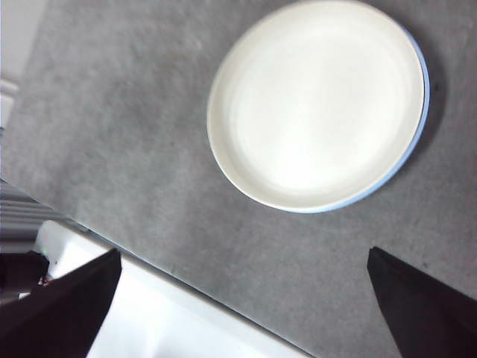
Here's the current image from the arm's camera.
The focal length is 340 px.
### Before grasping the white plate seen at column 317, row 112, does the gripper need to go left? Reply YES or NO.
NO

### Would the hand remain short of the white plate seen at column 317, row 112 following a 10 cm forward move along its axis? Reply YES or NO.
YES

